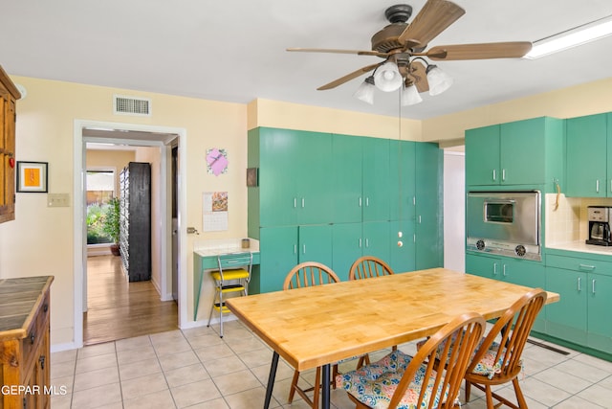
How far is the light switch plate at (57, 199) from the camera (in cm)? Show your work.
Edge pixels: (47, 200), (69, 200)
True size ~ 20.7 cm
Size in the image = 69 - 47 = 22 px
Focal length ~ 360 px
Distance = focal length * true size / size in the image = 360 * 20.7 / 22 = 338.7 cm
